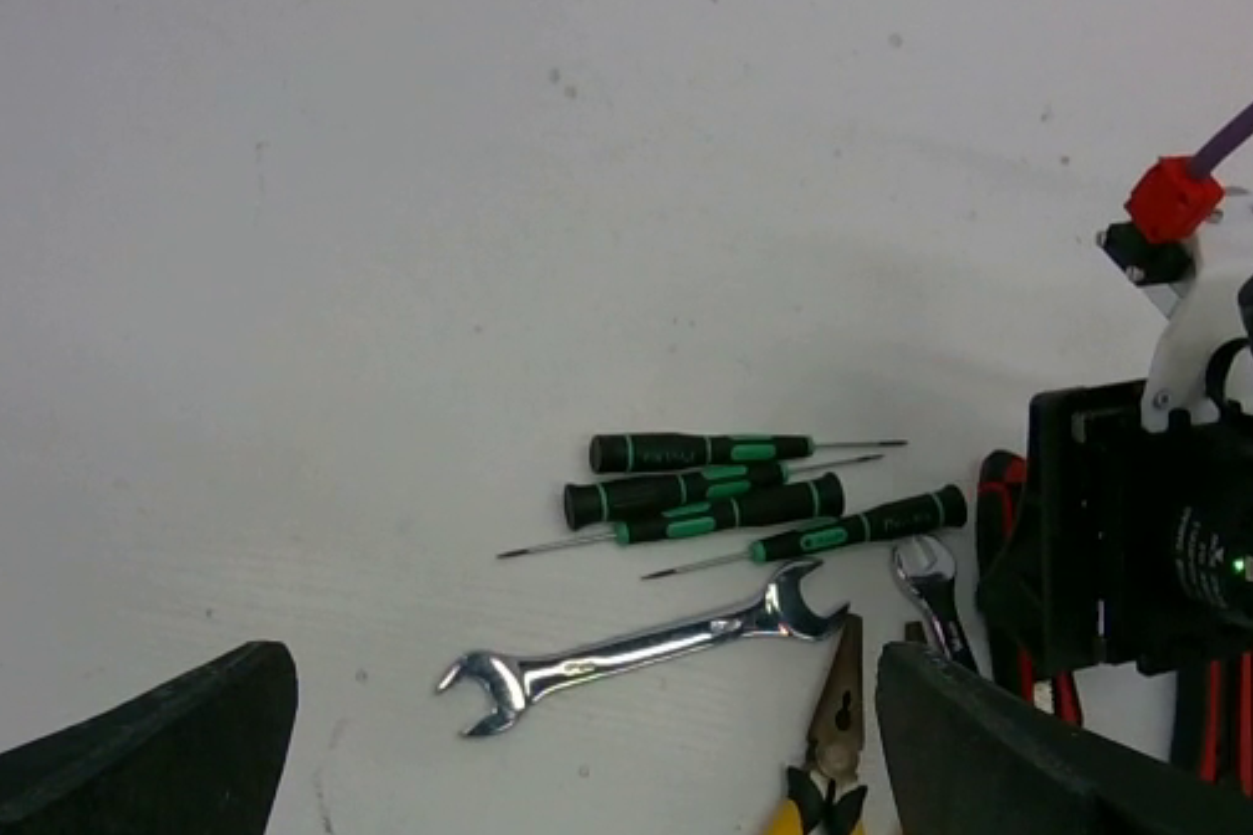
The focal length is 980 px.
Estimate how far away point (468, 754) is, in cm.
36.4
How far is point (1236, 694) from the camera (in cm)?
42.0
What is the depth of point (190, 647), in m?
0.35
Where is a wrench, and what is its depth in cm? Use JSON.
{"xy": [627, 652], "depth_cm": 38.4}
